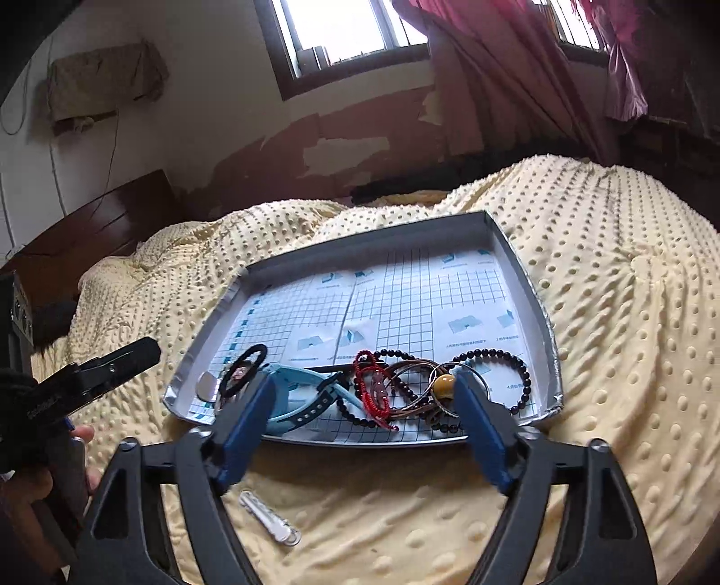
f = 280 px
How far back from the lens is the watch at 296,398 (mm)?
approximately 222 mm
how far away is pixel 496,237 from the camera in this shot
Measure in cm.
approximately 26.0 cm
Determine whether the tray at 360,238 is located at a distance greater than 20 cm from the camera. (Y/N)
Y
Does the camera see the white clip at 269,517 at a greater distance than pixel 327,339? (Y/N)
N
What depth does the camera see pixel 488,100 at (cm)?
approximately 72.4 cm
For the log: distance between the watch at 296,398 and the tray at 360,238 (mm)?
approximately 207 mm
